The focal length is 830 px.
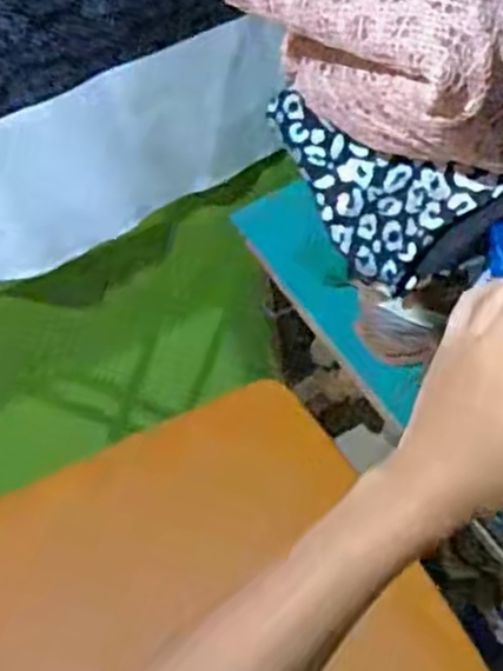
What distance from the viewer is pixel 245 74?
1.05 metres

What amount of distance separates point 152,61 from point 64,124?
0.13m

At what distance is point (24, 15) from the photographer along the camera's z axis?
0.85 meters

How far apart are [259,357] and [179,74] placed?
1.950 ft

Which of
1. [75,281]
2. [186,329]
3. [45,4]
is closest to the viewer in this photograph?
[45,4]

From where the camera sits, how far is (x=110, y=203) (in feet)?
3.55

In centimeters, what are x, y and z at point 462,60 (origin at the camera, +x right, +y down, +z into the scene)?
(14.1, -18.4, 52.6)

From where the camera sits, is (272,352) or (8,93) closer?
(8,93)

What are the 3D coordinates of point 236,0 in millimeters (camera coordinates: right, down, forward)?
(-14, -281, 667)

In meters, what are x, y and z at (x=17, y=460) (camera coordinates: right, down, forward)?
(-0.365, 0.190, 1.371)

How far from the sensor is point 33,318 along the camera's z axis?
1225mm

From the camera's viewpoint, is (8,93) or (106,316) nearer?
(8,93)

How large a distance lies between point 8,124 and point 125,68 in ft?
0.48

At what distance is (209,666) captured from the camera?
37.9 centimetres

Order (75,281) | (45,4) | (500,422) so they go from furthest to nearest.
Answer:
(75,281) > (45,4) > (500,422)

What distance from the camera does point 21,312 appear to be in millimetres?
1202

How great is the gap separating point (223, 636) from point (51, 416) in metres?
1.03

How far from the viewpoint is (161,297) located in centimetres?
132.0

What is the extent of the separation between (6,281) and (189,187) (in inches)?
10.75

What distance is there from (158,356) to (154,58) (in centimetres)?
56.6

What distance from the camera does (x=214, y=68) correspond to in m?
1.00

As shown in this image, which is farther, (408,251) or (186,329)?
(186,329)

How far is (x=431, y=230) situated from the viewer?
0.67 meters
